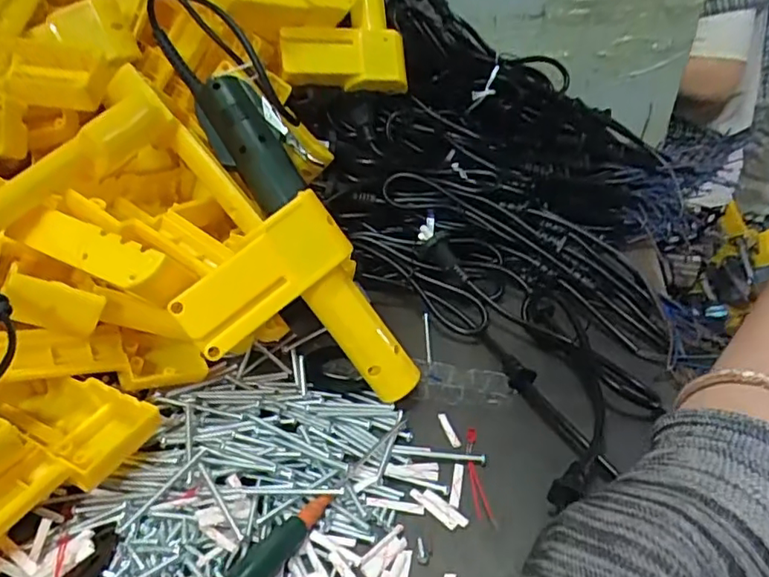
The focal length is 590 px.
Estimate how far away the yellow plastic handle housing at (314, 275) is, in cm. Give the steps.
Edges: (264, 219), (401, 399)
Physical size ≈ 14.2 cm
Size in pixels = √((401 - 264)² + (399 - 219)²) = 226 px
Distance = focal length · physical size / size in pixels = 590 · 14.2 / 226 = 37.1 cm
